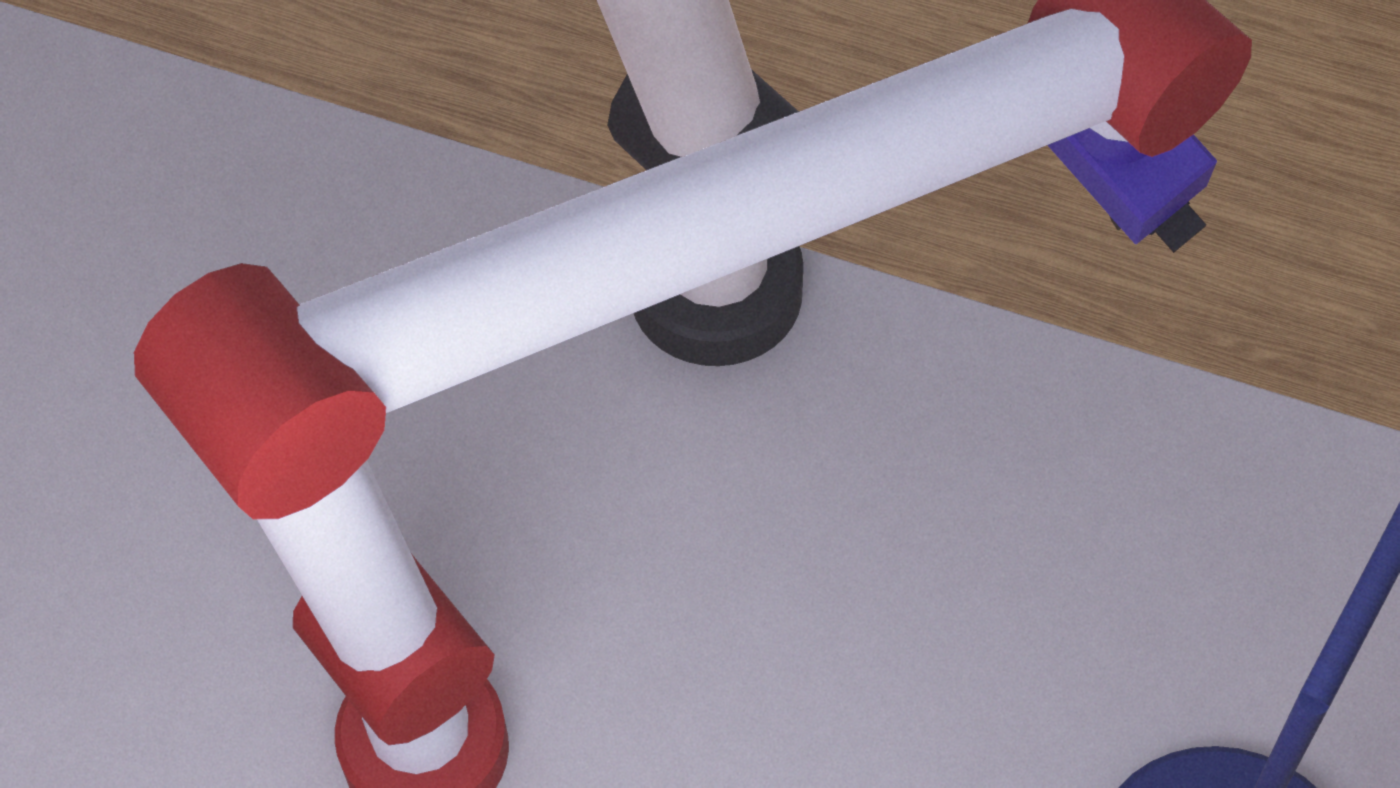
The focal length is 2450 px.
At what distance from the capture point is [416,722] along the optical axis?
1.15 meters

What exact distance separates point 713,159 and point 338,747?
0.43m

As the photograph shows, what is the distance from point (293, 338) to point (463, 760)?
1.292 feet

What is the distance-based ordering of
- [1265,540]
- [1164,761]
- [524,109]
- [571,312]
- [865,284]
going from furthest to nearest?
[524,109], [865,284], [1265,540], [1164,761], [571,312]

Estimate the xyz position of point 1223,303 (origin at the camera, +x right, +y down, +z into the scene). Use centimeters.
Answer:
(48.3, -8.3, 226.0)

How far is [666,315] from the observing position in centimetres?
137.4

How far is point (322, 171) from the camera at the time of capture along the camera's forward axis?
1470 millimetres

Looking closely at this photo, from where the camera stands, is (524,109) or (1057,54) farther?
(524,109)

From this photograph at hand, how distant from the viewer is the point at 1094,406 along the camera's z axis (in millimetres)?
1381

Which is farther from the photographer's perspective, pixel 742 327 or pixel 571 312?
pixel 742 327

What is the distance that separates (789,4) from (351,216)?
3.516 ft

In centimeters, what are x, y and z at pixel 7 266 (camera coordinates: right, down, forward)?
(-40.7, -7.5, 143.9)

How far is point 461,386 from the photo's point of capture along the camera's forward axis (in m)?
1.39

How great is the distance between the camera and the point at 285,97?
4.917ft

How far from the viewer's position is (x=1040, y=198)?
2322 mm

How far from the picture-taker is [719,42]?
1165mm

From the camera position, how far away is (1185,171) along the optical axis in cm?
118.7

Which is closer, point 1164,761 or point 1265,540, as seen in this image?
point 1164,761

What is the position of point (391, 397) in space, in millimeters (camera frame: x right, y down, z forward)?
(-117, 1, 931)

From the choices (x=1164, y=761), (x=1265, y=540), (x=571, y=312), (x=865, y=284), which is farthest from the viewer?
(x=865, y=284)

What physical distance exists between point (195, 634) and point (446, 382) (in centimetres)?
43.4

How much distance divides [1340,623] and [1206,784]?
35.9 centimetres

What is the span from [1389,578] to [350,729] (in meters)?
0.56
